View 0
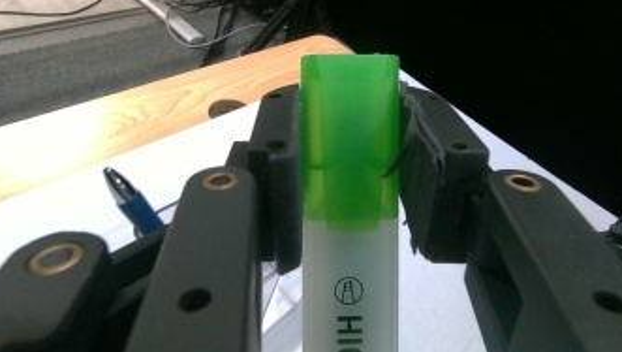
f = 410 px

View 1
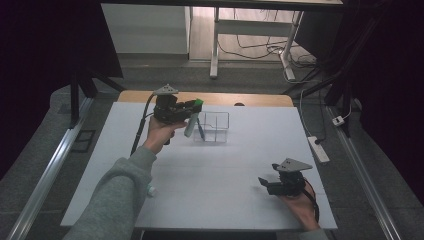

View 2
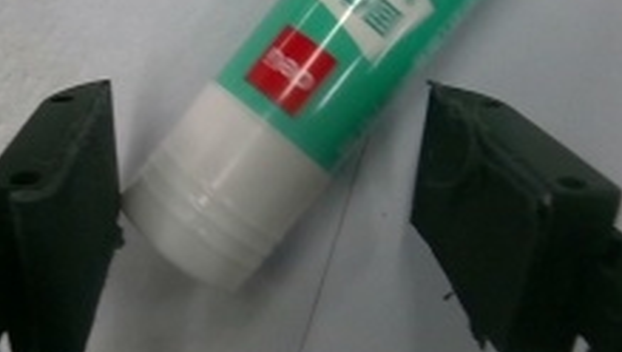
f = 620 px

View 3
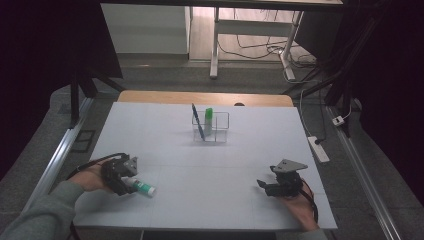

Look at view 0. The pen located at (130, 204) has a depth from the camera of 179 mm.
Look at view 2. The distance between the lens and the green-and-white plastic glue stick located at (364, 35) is 94 mm.
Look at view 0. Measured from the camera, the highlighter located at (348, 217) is 103 mm away.
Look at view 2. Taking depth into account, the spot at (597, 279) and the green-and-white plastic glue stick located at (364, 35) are 45 mm apart.
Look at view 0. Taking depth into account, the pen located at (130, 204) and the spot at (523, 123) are 1144 mm apart.
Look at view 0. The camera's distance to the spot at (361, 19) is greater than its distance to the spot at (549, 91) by 321 mm.
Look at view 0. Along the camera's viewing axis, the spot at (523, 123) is 1098 mm out.
